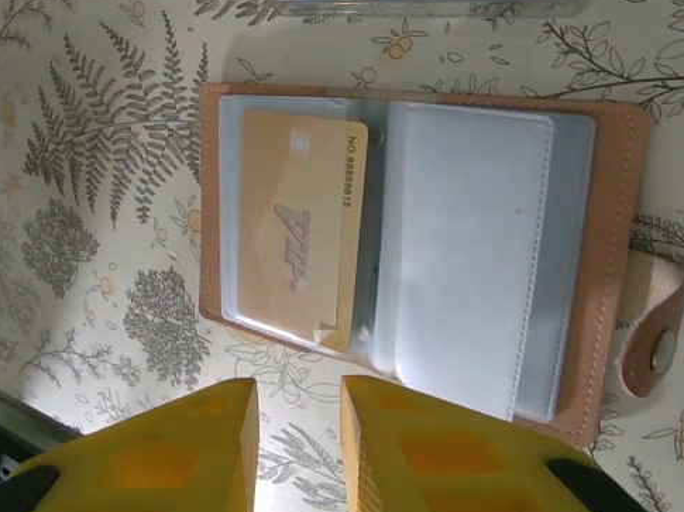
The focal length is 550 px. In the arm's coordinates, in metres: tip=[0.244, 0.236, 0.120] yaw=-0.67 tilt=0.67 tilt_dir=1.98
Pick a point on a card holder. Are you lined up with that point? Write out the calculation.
Card holder: pixel (474, 253)
Going straight down, the gripper lands at: (473, 271)
Error right in the picture ~ 0.001 m
Error up in the picture ~ 0.006 m
Picture right, in the arm's axes = (cos(yaw), sin(yaw)) = (cos(-0.67), sin(-0.67)) = (0.784, -0.621)
Picture up, in the arm's axes = (-sin(yaw), cos(yaw)) = (0.621, 0.784)
Move = error right * picture right + error up * picture up = 0.001 * (0.784, -0.621) + 0.006 * (0.621, 0.784) = (0.005, 0.004) m
Goal = tip + move = (0.244, 0.236) + (0.005, 0.004) = (0.249, 0.240) m
Length of the move = sqrt(0.005**2 + 0.004**2) = 0.006 m
Lined up (within 0.02 m)? 0.006 < 0.02, so yes
